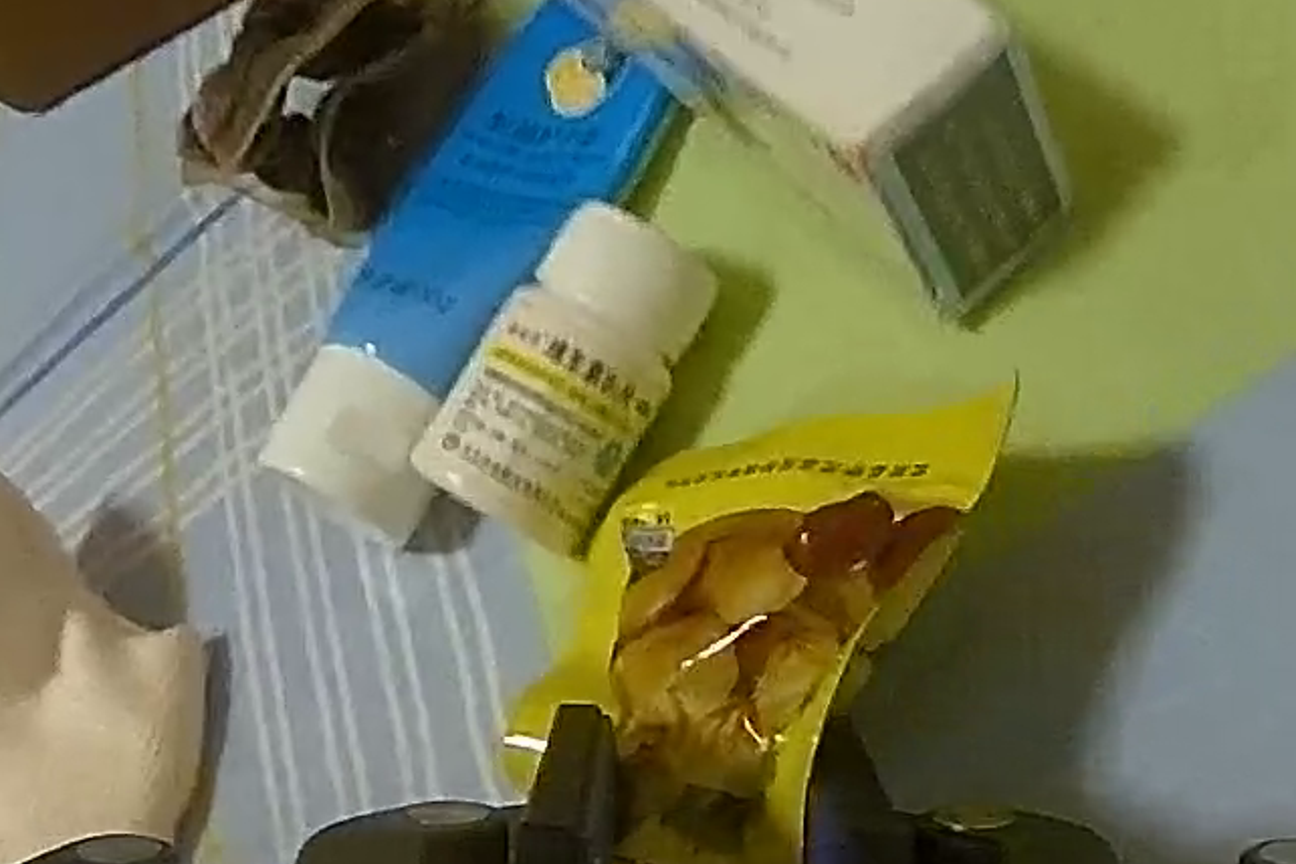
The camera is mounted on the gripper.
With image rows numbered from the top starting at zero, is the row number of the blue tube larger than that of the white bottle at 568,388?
no
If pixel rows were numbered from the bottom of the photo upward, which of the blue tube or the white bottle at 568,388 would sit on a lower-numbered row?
the white bottle
